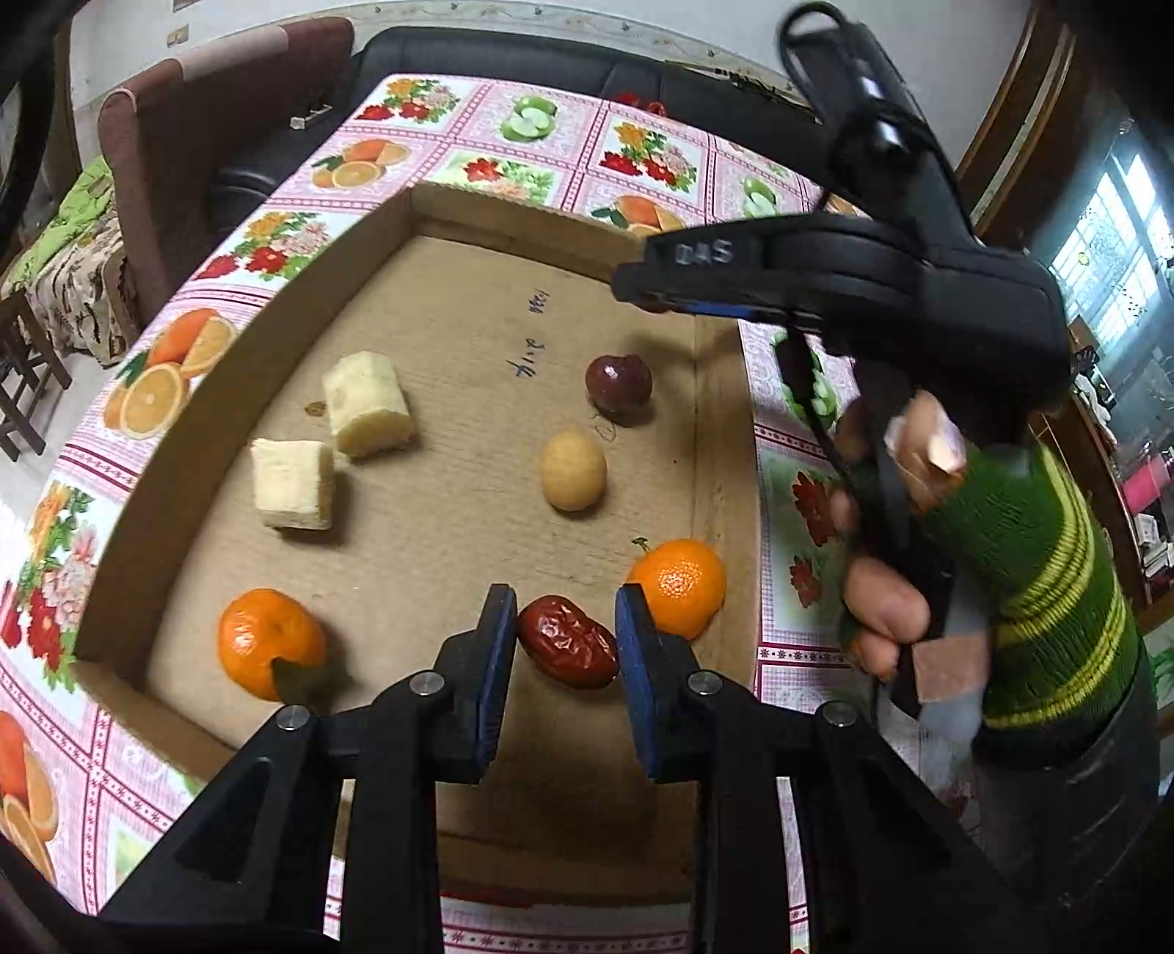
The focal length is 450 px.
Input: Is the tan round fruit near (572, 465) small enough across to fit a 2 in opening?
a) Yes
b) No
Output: a
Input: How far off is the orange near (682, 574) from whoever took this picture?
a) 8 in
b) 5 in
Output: b
